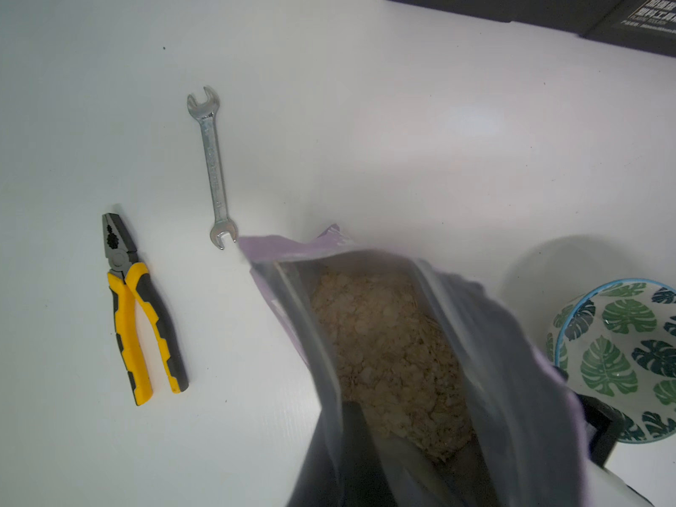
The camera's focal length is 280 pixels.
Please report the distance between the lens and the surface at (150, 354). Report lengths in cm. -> 28.7 cm
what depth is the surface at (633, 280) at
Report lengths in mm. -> 225 mm
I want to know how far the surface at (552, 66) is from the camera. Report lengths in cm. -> 27.8 cm
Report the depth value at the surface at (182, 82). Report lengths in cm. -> 28.8 cm
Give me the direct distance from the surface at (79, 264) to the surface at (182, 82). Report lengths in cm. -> 20.3 cm
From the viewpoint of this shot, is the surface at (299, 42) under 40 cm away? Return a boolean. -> True
